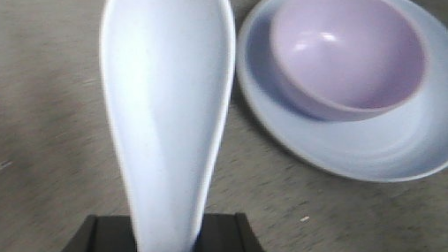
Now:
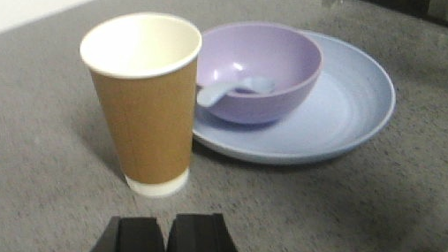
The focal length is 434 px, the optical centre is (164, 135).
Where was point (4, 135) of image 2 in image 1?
[49, 68]
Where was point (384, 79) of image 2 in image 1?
out of view
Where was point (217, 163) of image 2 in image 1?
[278, 154]
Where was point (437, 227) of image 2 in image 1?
out of view
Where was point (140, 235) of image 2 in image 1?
on the gripper
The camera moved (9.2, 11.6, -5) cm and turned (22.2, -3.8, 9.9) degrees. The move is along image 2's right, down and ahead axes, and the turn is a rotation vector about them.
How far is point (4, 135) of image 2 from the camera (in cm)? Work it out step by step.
In image 1: (49, 68)
Lens distortion: small
Corrected for the turn = (49, 68) rotated by (-22.2, 3.8, -9.9) degrees = (82, 256)
Disparity in y = 256 - 135 = 121 px
Pixels from centre = 256 - 135 = 121 px
Depth = (focal length * move down - pixels from centre * move ahead) / disparity = (434 * 11.6 - 121 * (-5)) / 121 = (5034.4 - (-605)) / 121 = 5639.4 / 121 = 46.6 cm
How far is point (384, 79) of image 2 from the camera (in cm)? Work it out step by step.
In image 1: out of view, so can't triangulate
Estimated depth ~ 43.3 cm
